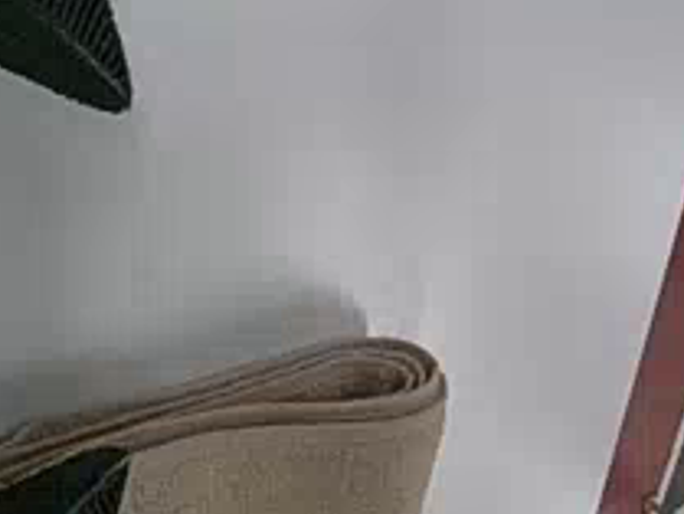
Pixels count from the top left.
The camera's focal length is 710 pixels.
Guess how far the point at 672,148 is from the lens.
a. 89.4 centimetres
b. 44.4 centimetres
b

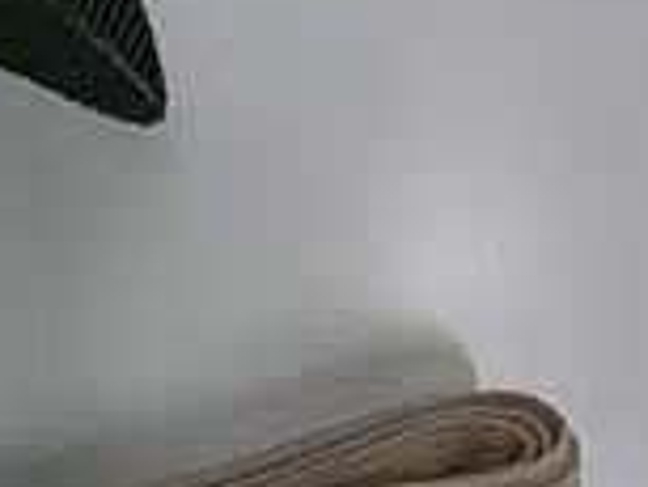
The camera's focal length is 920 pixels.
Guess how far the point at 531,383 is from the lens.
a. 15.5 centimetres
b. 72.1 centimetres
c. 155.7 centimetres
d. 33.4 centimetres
d

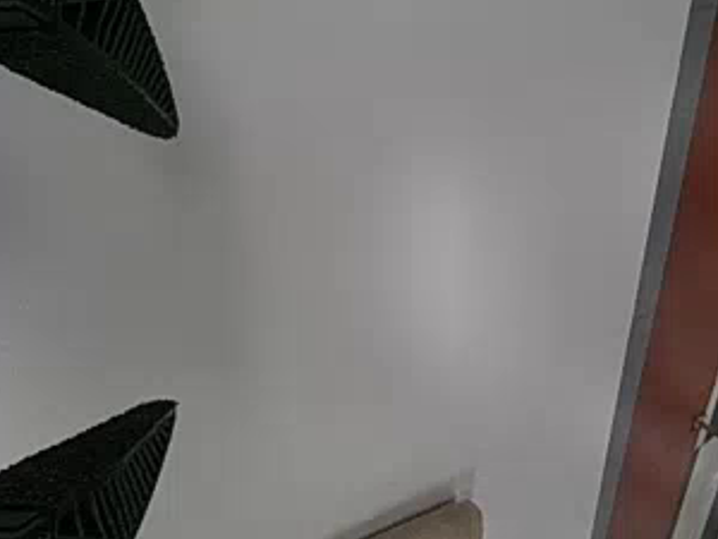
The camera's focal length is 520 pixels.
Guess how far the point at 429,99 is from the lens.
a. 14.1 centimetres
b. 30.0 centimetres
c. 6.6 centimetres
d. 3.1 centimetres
b

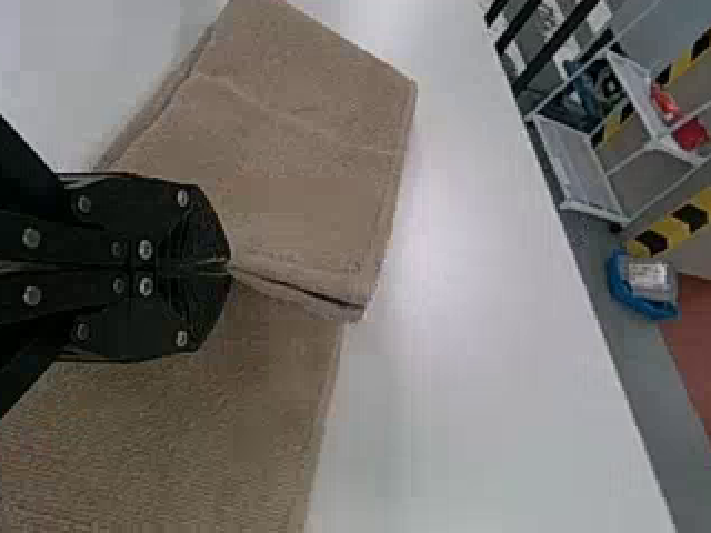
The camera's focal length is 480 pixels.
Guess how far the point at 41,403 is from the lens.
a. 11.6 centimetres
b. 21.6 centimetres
b

